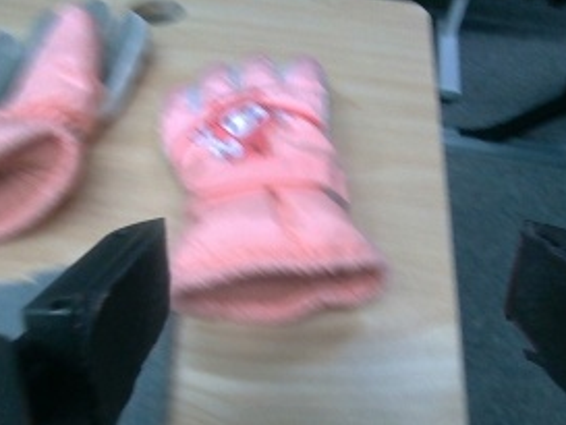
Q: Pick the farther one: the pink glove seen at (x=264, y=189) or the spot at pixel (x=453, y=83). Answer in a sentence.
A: Between the pink glove seen at (x=264, y=189) and the spot at pixel (x=453, y=83), the one lying at greater depth is the spot at pixel (x=453, y=83).
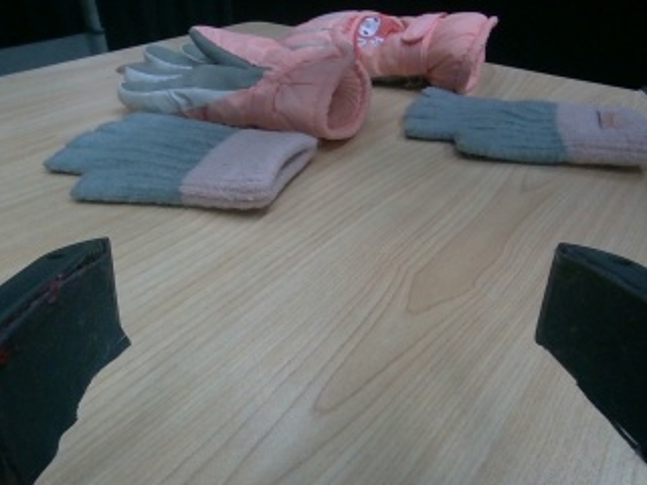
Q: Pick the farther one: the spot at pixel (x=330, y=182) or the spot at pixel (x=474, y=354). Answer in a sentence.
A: Between the spot at pixel (x=330, y=182) and the spot at pixel (x=474, y=354), the one lying at greater depth is the spot at pixel (x=330, y=182).
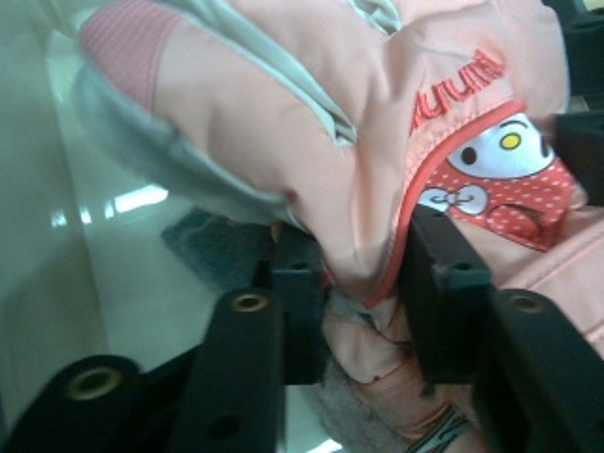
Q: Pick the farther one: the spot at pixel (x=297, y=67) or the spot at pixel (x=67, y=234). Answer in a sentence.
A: Between the spot at pixel (x=297, y=67) and the spot at pixel (x=67, y=234), the one lying at greater depth is the spot at pixel (x=67, y=234).
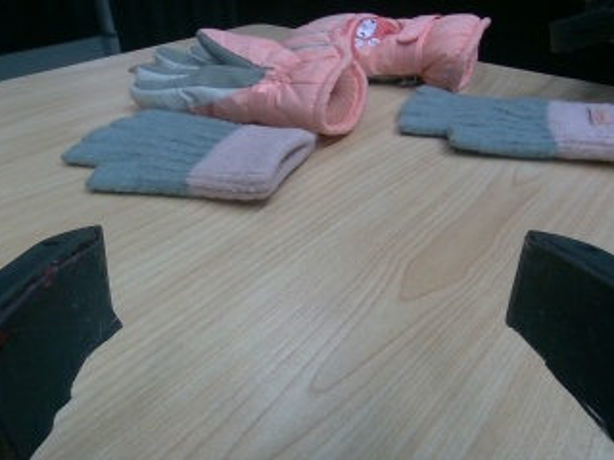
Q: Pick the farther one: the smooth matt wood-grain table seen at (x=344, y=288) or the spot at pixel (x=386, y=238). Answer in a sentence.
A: Between the smooth matt wood-grain table seen at (x=344, y=288) and the spot at pixel (x=386, y=238), the one lying at greater depth is the spot at pixel (x=386, y=238).
